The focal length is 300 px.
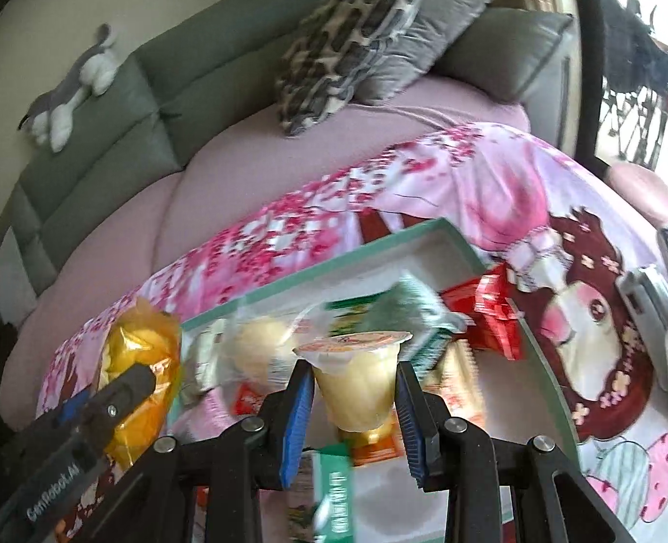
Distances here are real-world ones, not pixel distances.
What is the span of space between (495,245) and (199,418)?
290 millimetres

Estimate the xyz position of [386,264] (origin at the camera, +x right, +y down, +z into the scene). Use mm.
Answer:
(47, -7, 268)

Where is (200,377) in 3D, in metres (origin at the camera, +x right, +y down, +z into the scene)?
(-0.106, 0.082, 0.208)

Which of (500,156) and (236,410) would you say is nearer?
(236,410)

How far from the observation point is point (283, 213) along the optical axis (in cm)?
38.1

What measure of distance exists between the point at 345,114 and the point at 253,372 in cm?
46.6

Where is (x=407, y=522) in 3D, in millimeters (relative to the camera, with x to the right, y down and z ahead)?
(45, 159, 136)

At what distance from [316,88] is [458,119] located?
0.255 meters

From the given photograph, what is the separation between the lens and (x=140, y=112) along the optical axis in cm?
77.4

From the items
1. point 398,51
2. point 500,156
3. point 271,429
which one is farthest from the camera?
point 398,51

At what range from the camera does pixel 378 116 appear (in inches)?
18.37

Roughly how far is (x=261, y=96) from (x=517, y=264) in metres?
0.861

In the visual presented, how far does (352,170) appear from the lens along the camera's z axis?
1.293ft

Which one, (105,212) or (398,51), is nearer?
(398,51)

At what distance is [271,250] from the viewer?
0.343 m

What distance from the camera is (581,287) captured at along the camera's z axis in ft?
0.596

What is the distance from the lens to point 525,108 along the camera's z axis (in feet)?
1.452

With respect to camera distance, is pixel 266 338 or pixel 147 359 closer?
pixel 147 359

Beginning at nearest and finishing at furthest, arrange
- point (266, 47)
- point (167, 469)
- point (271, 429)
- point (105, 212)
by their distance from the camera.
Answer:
point (167, 469) < point (271, 429) < point (266, 47) < point (105, 212)

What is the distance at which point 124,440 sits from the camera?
11.2 centimetres

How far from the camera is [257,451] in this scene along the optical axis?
0.071 meters

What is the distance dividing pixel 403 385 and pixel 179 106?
103.3 cm

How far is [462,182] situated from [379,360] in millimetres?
278
